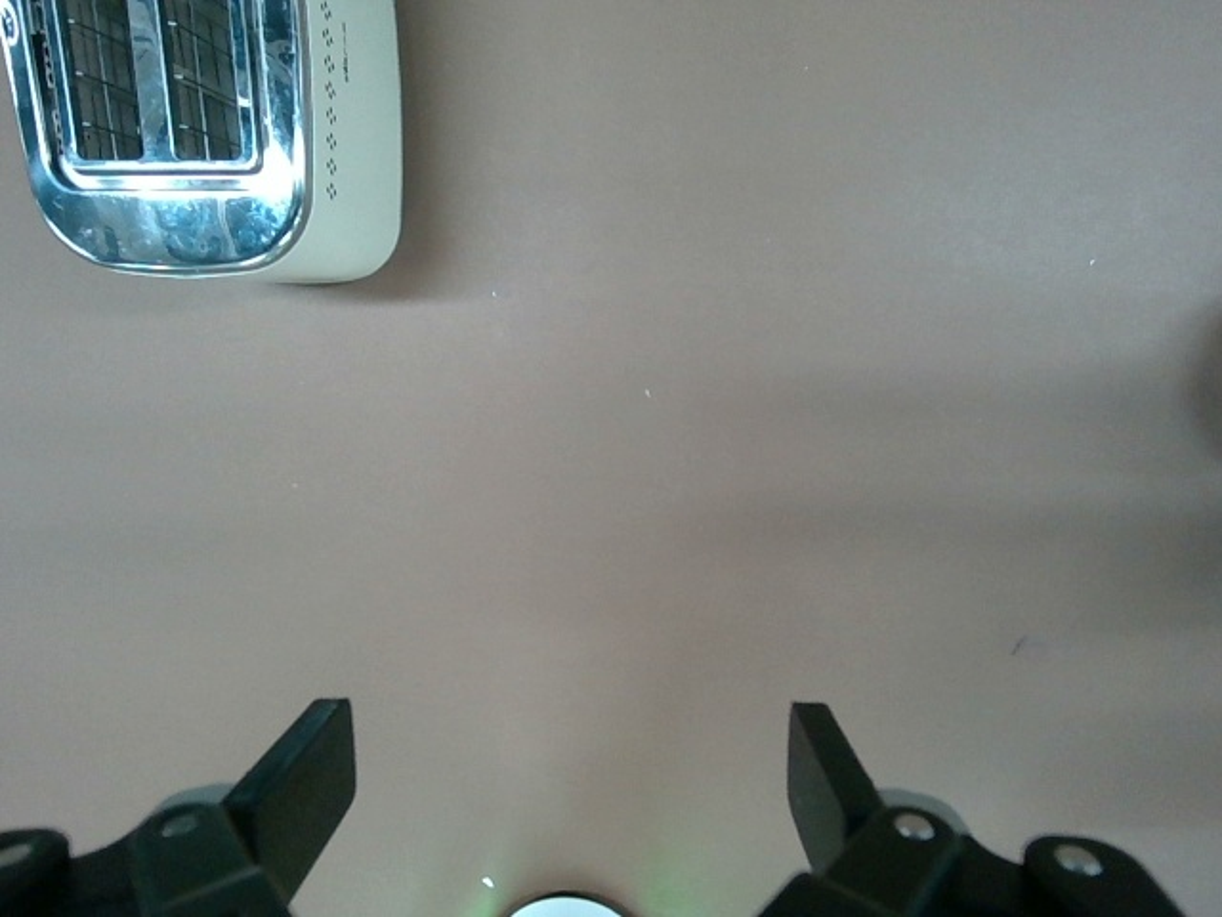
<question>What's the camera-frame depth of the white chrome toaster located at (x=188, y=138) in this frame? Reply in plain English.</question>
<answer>The range from the camera to the white chrome toaster located at (x=188, y=138) is 0.399 metres.</answer>
